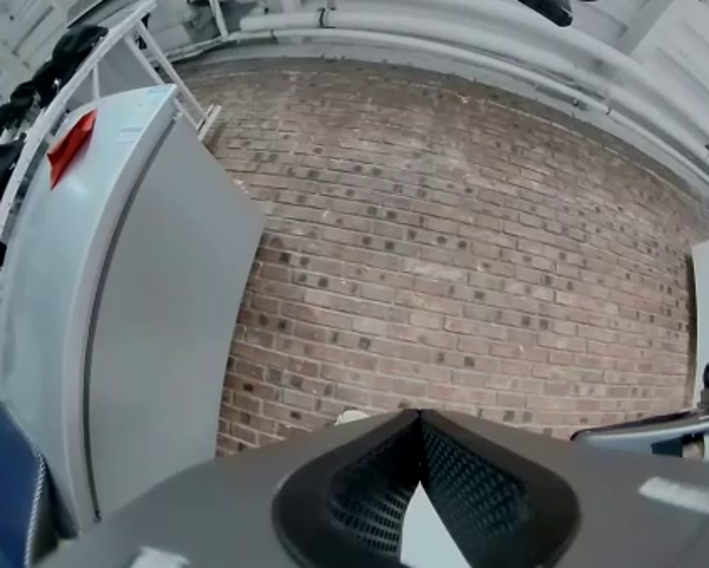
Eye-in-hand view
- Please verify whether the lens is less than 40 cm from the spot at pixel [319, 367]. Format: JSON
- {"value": false}
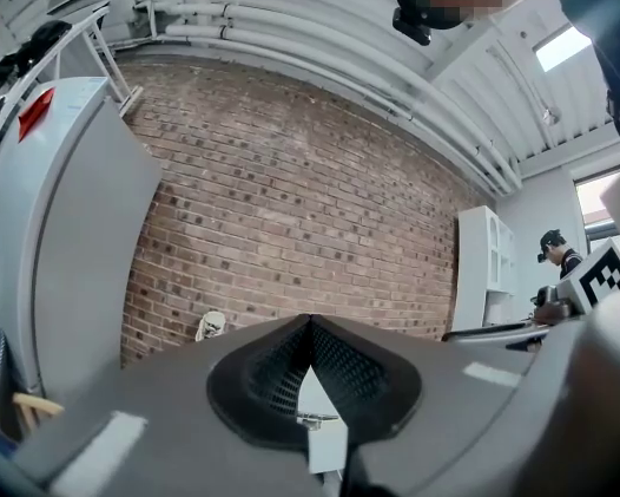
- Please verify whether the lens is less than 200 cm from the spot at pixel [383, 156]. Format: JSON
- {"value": true}
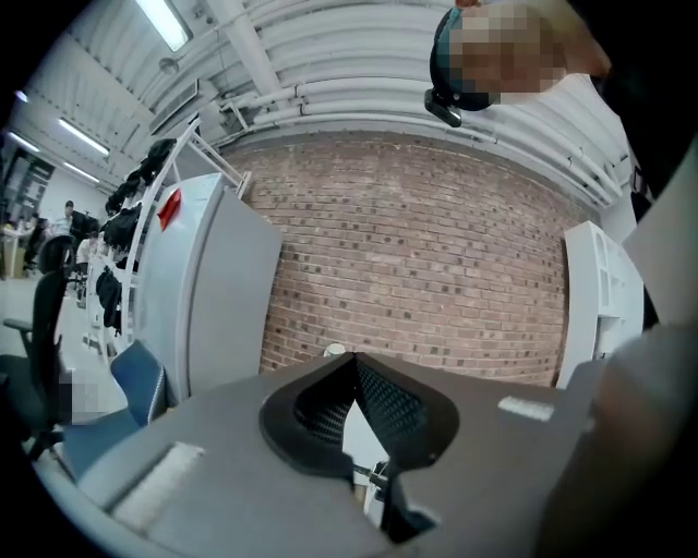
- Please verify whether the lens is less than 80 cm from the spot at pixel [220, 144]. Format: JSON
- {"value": false}
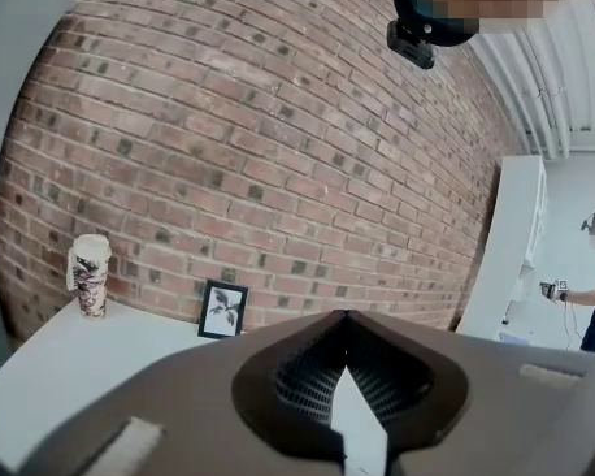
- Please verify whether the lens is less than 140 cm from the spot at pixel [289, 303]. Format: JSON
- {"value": true}
